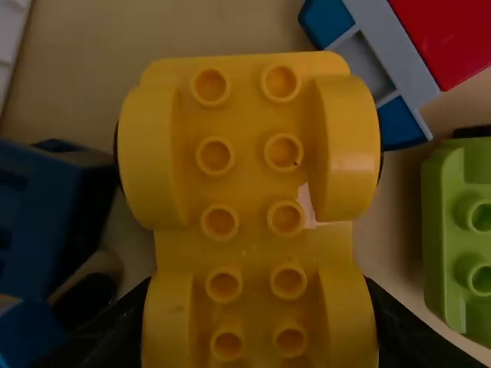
the green block at <460, 238> range from camera ... 7.6 cm.
side shift to align with the green block at <460, 238> ... 5.3 cm to the right.
